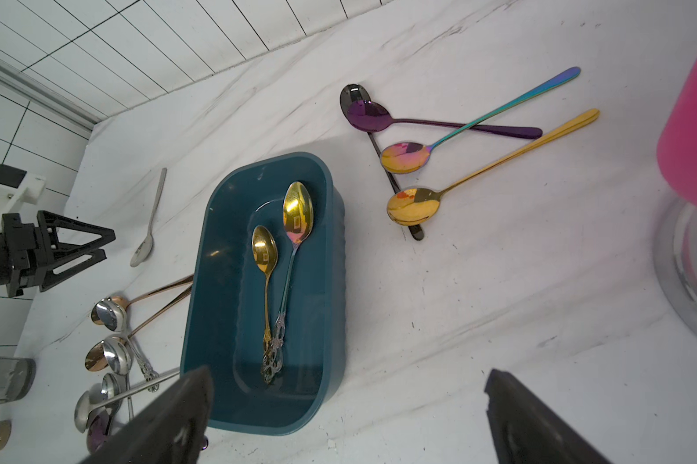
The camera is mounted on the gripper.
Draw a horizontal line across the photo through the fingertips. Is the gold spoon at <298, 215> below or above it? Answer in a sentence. The gold spoon at <298, 215> appears above the fingertips in the photo.
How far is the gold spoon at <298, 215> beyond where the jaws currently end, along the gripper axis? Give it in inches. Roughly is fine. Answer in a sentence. In the gripper's forward direction, the gap from the tips to the gold spoon at <298, 215> measures 9 in.
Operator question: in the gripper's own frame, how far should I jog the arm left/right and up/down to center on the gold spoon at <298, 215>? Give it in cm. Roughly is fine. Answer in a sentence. The alignment correction needed for the gold spoon at <298, 215> in the gripper's frame is 6 cm left and 6 cm down.
